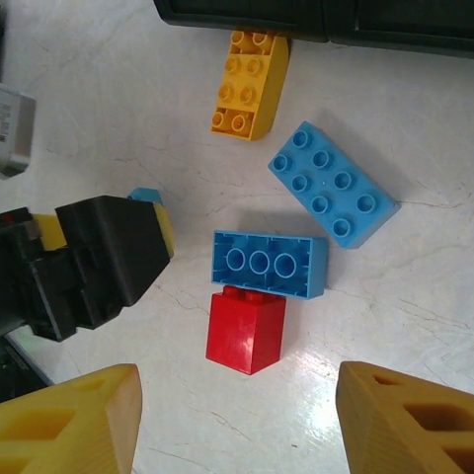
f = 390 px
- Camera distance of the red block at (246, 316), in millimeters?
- 208 mm
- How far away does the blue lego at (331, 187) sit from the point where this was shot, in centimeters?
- 19.3 cm
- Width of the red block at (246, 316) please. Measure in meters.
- 0.043 m
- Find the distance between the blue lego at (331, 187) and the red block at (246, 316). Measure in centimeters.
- 8.1 cm
